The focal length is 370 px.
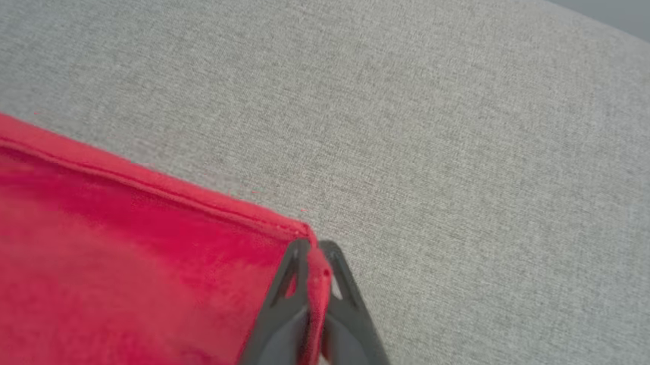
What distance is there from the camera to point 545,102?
0.669ft

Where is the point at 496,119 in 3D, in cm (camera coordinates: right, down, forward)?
(8.5, -3.1, 19.4)

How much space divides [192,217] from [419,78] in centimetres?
13.1

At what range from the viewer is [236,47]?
0.617 ft

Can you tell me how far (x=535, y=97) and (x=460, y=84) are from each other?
4.1 centimetres

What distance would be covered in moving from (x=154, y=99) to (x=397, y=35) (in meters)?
0.127

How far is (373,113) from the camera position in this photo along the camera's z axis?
0.184 m

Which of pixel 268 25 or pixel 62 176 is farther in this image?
pixel 268 25

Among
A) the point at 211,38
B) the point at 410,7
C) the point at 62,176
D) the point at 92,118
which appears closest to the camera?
the point at 62,176

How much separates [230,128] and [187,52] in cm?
4.7

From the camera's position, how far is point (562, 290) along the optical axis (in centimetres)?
16.5

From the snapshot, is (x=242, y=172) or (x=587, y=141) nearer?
(x=242, y=172)

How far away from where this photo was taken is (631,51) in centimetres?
23.2

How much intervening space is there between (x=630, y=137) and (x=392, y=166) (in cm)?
13.4

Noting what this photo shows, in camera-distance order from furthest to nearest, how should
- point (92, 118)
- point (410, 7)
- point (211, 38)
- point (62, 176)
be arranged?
point (410, 7) → point (211, 38) → point (92, 118) → point (62, 176)

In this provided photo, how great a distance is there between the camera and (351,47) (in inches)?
7.81

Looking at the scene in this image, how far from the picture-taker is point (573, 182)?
0.187 meters

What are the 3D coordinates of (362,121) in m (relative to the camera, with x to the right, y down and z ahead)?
(0.017, -0.029, 0.181)

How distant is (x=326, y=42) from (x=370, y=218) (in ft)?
0.312

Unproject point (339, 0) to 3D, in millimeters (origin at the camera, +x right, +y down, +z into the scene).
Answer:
(7, -98, 211)

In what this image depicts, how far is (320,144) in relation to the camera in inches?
6.83

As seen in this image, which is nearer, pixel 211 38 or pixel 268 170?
pixel 268 170

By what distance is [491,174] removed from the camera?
181 millimetres
